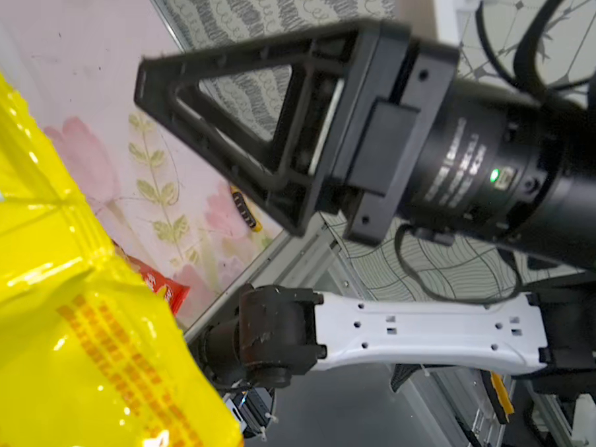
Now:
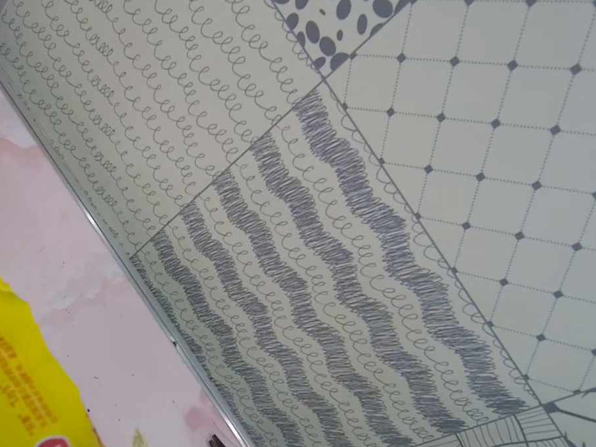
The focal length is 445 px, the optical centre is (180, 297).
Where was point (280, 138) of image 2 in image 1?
out of view
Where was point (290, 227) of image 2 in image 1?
out of view
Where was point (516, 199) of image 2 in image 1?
out of view
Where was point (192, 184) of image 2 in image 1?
out of view
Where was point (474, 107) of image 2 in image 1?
out of view
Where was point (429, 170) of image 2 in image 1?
out of view
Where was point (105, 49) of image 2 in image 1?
out of view
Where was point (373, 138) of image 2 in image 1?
out of view
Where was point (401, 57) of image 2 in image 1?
out of view
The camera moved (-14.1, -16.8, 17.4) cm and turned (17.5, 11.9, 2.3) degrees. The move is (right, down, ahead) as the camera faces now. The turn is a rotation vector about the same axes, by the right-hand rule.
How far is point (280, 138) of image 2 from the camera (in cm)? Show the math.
Same point in image 1: out of view, so can't triangulate
Depth by eye ≈ 45.0 cm
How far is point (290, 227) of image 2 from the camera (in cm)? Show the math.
Same point in image 1: out of view, so can't triangulate
Depth by eye ≈ 47.5 cm
